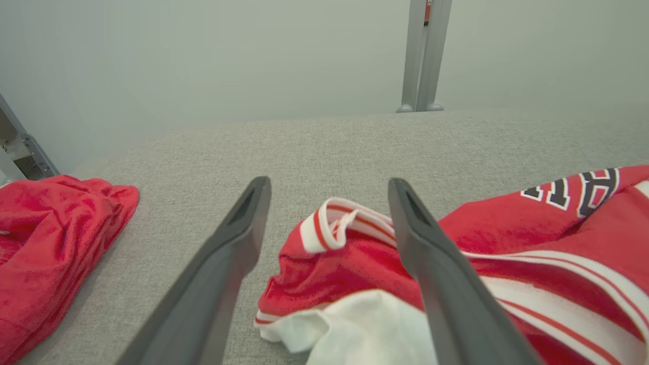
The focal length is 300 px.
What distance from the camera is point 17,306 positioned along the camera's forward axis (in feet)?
0.52

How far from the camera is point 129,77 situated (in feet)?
2.13

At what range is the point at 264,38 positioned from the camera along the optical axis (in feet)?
1.97

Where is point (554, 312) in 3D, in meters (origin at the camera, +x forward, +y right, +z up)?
(0.136, 0.107, -0.061)

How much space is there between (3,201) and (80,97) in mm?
606

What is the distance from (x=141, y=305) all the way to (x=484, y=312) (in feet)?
0.69

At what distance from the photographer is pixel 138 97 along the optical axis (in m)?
0.68

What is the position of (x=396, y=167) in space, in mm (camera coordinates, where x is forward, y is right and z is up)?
(281, 69, 15)

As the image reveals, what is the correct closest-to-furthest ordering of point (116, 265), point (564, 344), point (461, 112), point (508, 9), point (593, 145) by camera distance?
1. point (564, 344)
2. point (116, 265)
3. point (593, 145)
4. point (461, 112)
5. point (508, 9)

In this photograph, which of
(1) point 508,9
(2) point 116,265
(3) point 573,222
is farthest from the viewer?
(1) point 508,9

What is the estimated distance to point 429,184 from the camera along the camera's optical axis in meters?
0.26

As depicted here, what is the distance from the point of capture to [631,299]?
0.12 m

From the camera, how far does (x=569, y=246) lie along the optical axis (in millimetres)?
154

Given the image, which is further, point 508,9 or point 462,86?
point 462,86

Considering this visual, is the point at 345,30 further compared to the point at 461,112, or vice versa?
the point at 345,30

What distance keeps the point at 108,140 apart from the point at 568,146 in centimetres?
95.0

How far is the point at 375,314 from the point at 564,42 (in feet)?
2.51

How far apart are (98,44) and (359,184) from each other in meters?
0.69

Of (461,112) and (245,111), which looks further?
(245,111)

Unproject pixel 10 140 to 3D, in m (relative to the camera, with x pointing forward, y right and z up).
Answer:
(0.752, -0.874, 0.116)

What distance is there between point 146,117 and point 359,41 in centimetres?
55.0

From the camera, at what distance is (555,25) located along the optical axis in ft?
1.90

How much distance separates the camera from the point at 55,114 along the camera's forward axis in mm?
706
